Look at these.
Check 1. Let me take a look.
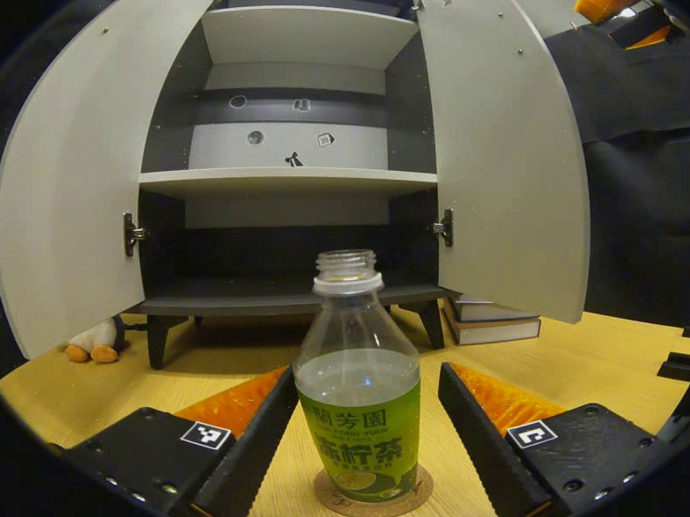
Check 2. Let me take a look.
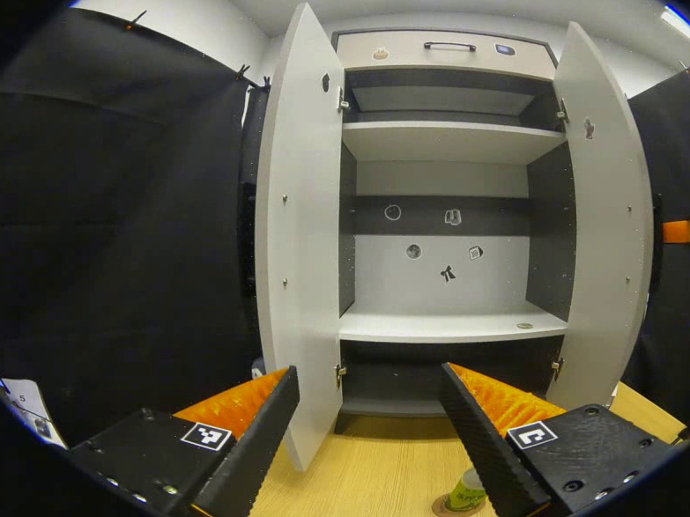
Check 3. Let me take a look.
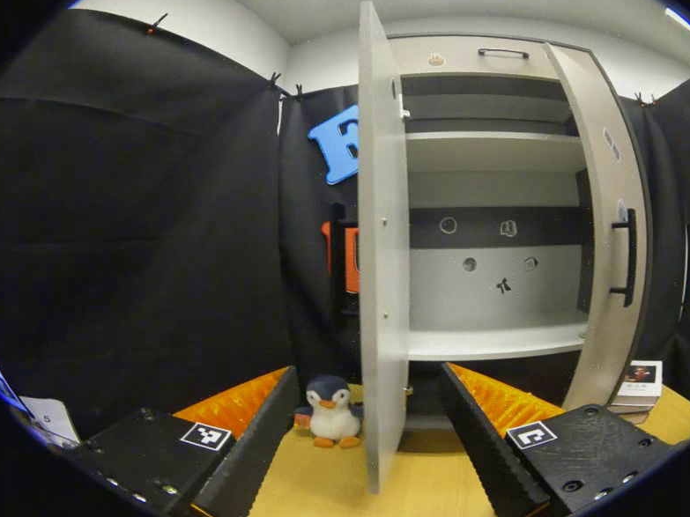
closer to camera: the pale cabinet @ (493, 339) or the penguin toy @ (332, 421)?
I'd say the pale cabinet.

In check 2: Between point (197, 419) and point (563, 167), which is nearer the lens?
The nearer one is point (197, 419).

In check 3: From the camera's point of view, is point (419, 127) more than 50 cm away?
yes

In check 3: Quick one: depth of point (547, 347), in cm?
Close to 39.9 cm.

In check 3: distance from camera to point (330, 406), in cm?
Depth: 60.5 cm.

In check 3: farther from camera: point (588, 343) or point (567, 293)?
That would be point (567, 293).

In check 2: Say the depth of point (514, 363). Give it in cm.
59.2 cm, roughly.

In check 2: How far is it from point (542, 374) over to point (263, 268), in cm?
It comes to 62.2 cm.

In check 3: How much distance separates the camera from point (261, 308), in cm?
About 97.3 cm from the camera.

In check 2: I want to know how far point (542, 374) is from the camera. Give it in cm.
Around 46.5 cm.

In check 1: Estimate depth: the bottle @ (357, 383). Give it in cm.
11.3 cm from the camera.

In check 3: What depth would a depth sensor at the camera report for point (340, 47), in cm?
Point (340, 47) sits about 138.7 cm away.

